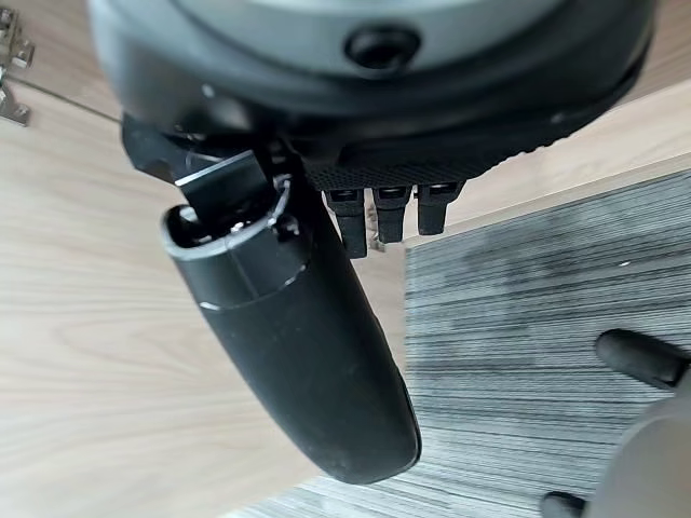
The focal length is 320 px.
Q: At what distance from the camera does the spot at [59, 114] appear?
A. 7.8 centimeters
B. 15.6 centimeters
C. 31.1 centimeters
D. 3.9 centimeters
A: C.
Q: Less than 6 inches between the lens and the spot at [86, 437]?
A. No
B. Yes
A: A.
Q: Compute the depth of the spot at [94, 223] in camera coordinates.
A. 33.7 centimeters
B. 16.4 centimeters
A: A.
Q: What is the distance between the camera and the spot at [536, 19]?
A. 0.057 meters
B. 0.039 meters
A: B.
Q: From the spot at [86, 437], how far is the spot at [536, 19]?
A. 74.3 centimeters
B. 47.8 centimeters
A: B.
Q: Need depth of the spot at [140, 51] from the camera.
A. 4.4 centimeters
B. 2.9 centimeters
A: A.
